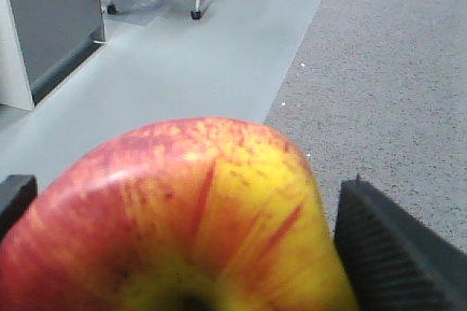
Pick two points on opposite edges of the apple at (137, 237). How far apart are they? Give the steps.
Real size ~ 5.9 cm
Endpoints: (4, 237), (331, 237)
Apparent size = 331 - 4 = 327 px
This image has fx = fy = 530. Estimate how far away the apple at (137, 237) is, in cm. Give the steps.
Depth = focal length * real size / apparent size = 530 * 5.9 / 327 = 9.6 cm
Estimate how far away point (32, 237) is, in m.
0.093
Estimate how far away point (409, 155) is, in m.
0.681
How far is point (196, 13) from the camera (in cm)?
289.3
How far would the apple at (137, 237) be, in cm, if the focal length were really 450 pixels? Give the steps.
Depth = focal length * real size / apparent size = 450 * 5.9 / 327 = 8.1 cm
